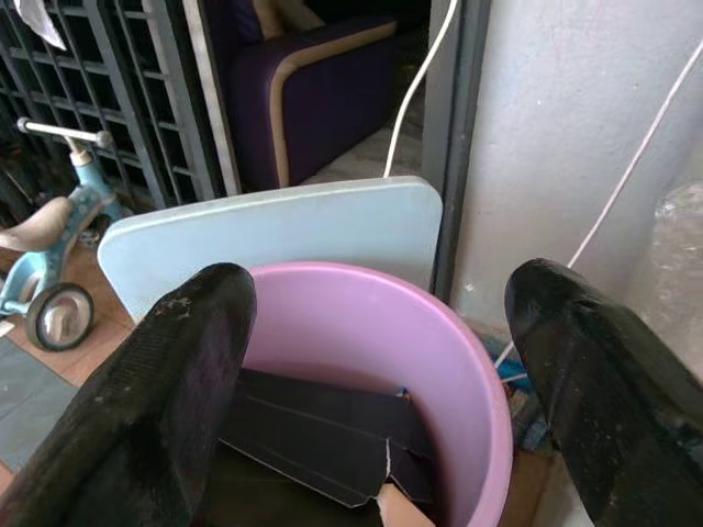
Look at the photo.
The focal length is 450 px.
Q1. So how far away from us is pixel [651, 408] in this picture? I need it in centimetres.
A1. 5.8 centimetres

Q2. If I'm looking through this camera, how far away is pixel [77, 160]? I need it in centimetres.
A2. 123.9 centimetres

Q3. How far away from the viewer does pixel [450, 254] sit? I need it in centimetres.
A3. 98.0 centimetres

